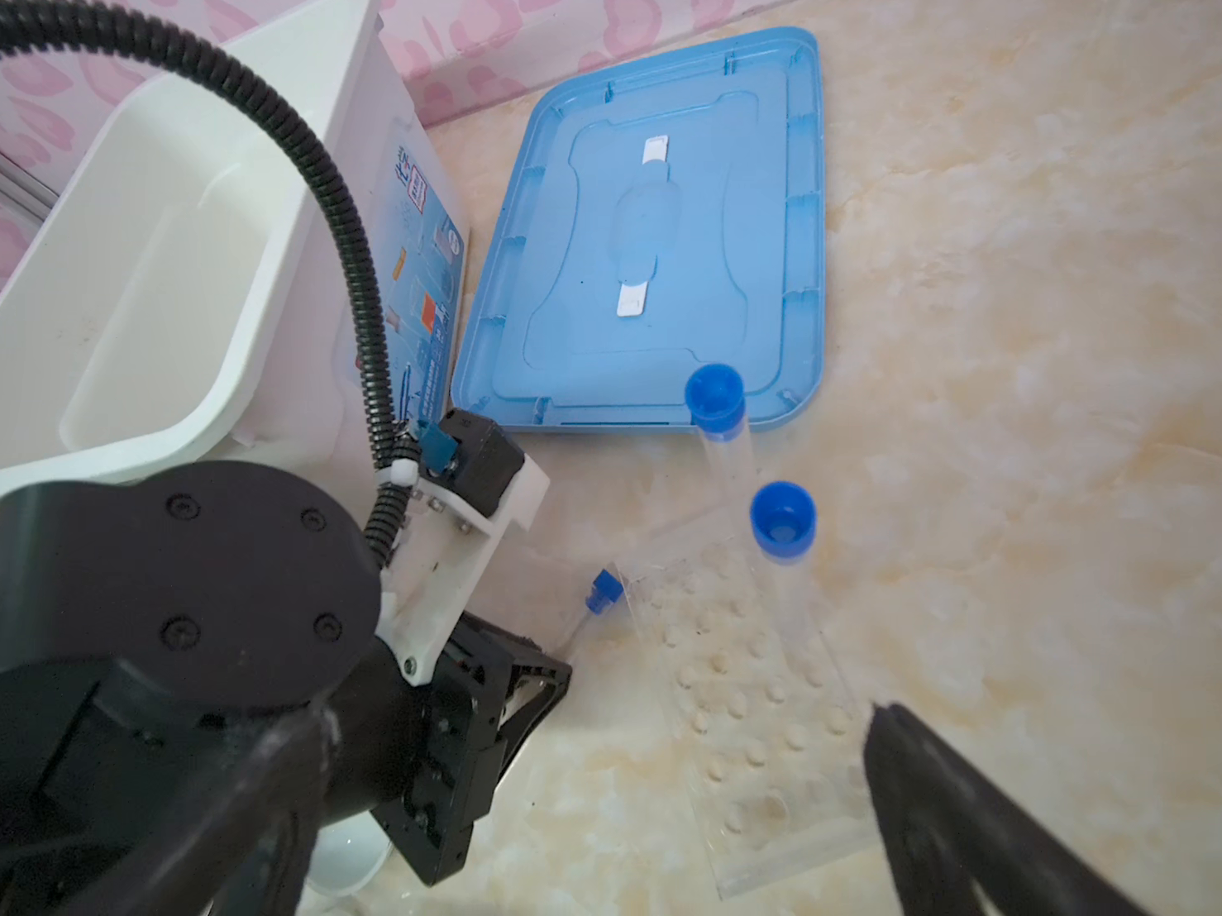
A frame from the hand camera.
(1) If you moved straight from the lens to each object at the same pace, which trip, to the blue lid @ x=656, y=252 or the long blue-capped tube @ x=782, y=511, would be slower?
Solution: The blue lid
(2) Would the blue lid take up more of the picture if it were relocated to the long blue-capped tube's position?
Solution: Yes
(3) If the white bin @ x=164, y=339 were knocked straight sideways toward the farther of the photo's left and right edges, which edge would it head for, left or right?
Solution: Right
